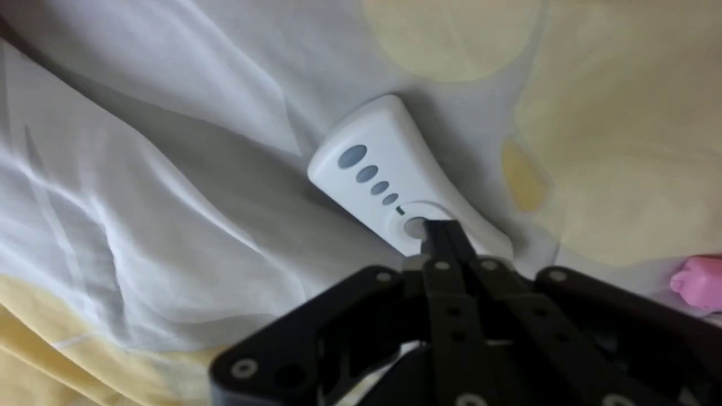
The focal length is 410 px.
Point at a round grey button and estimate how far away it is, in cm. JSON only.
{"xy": [354, 154], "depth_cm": 20.3}
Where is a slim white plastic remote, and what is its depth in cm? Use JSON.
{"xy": [374, 170], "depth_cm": 20.6}
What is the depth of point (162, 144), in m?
0.22
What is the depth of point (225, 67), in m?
0.20
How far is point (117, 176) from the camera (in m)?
0.19
